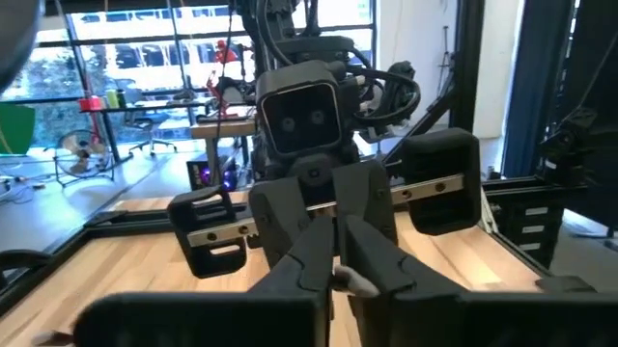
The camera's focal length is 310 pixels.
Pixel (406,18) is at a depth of 3.55 m.
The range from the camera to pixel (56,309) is 0.42 m.
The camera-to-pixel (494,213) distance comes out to 0.64 m.
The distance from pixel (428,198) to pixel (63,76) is 4.58 m.
